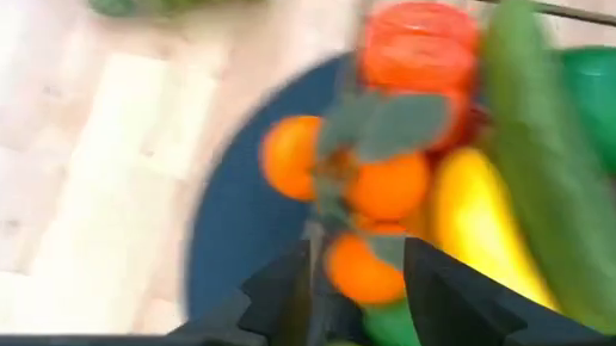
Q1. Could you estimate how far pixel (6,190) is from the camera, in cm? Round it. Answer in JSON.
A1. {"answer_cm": 32}

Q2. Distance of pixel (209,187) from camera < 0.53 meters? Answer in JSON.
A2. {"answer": true}

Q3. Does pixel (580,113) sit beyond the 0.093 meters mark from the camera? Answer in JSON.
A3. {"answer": true}

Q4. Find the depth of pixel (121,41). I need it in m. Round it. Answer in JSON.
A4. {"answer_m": 0.35}

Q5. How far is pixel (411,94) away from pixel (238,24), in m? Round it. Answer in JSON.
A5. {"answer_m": 0.23}

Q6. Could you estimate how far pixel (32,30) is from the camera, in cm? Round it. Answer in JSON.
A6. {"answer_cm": 35}

